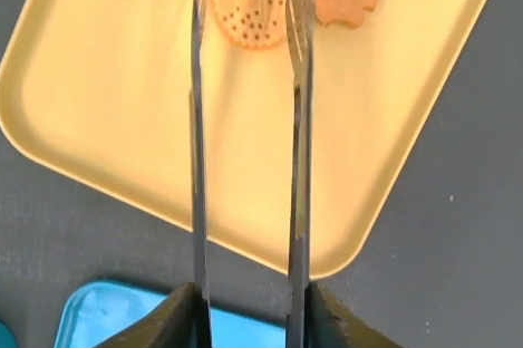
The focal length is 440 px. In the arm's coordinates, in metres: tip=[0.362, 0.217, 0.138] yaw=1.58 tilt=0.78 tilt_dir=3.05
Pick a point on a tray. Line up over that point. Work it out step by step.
Tray: pixel (91, 84)
Spot straight below the gripper: (237, 247)
Gap right in the picture ≈ -0.081 m
Gap up in the picture ≈ 0.092 m
Picture right, in the arm's axes = (cos(yaw), sin(yaw)) = (cos(1.58), sin(1.58)) = (-0.009, 1.000)
Picture up, in the arm's axes = (-sin(yaw), cos(yaw)) = (-1.000, -0.009)
Move = gap right · picture right + gap up · picture up = -0.081 · (-0.009, 1.000) + 0.092 · (-1.000, -0.009) = (-0.091, -0.082) m
Target = tip + move = (0.362, 0.217) + (-0.091, -0.082) = (0.271, 0.135) m
Distance to move = √((-0.091)² + (-0.082)²) = 0.122 m
Lined up before the move (within 0.02 m)? 0.122 ≥ 0.02, so no
